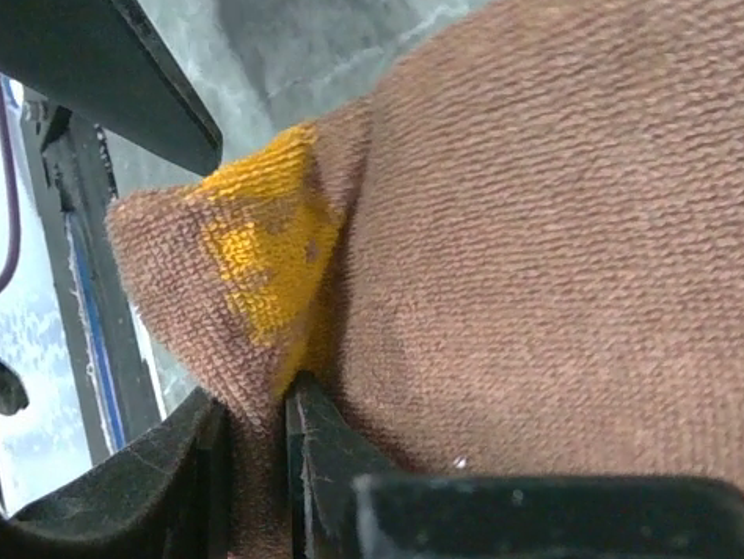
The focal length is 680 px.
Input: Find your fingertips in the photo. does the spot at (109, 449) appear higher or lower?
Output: lower
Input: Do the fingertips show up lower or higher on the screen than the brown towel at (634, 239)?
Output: lower
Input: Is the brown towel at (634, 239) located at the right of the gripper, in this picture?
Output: yes
